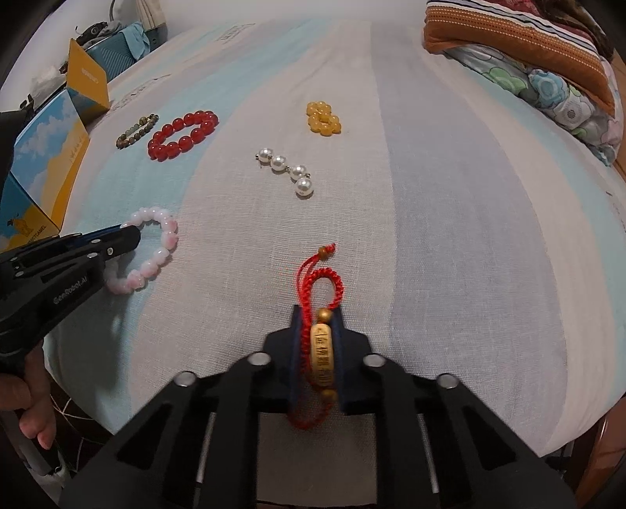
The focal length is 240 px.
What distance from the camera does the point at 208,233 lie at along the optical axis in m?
0.136

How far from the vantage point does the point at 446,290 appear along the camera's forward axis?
0.119 m

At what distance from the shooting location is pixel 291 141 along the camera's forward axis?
7.02 inches

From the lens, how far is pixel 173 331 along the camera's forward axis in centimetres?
10.7

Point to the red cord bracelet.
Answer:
(321, 274)

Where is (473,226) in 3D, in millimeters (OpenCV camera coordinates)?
(106, -20, 140)

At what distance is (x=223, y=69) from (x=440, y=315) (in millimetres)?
500

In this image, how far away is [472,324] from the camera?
0.359ft

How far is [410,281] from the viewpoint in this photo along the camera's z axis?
122 millimetres

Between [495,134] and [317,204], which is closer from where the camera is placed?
[317,204]

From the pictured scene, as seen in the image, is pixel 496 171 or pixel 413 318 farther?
pixel 496 171

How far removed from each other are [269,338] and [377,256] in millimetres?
71

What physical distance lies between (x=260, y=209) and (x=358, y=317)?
0.281 feet

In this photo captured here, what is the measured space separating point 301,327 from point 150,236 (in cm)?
12.2

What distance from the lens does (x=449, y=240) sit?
0.443 feet

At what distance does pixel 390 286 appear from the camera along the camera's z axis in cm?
12.1

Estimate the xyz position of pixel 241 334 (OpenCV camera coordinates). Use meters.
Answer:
(-0.037, 0.038, 0.108)

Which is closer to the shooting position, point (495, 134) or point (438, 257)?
point (438, 257)
